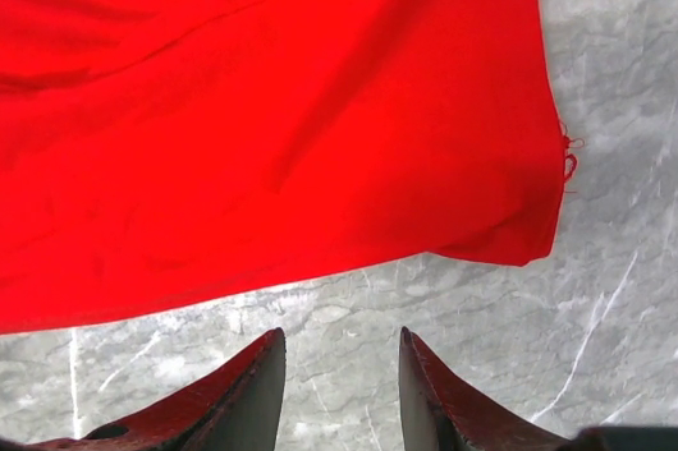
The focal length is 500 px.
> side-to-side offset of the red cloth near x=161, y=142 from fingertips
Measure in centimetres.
7.2 centimetres left
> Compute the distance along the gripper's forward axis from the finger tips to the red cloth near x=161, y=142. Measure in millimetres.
85 millimetres
